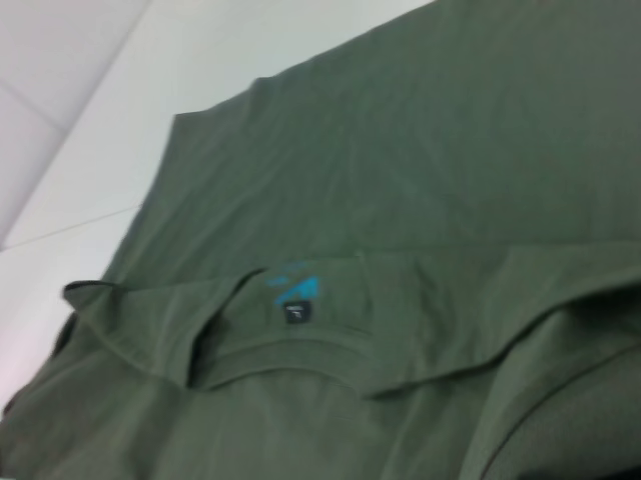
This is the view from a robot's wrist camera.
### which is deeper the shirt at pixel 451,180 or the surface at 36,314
the surface at 36,314

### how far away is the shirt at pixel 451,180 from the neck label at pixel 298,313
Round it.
about 12 cm

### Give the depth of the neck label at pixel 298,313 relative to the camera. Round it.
about 38 cm

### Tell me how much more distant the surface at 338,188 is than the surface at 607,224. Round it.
about 15 cm

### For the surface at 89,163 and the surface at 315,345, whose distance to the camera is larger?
the surface at 89,163

